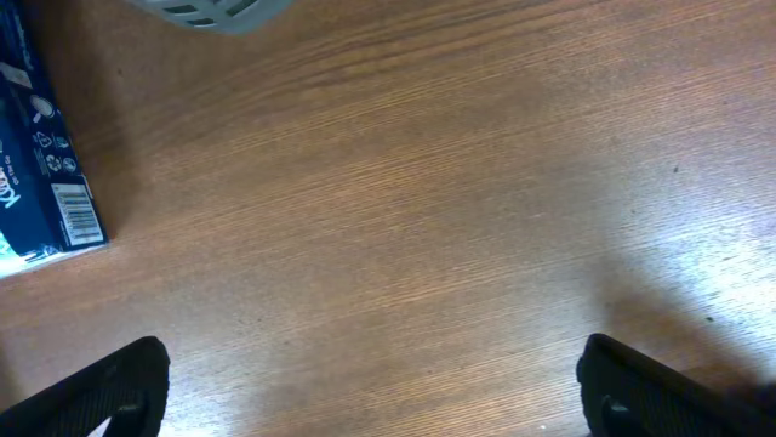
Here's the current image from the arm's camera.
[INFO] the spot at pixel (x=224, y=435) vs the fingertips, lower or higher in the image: lower
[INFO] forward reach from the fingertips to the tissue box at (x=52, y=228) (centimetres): 16.5
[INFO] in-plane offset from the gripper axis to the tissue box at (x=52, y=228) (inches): 9.0 left and 2.0 down
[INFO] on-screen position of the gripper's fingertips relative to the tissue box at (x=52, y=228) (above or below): below
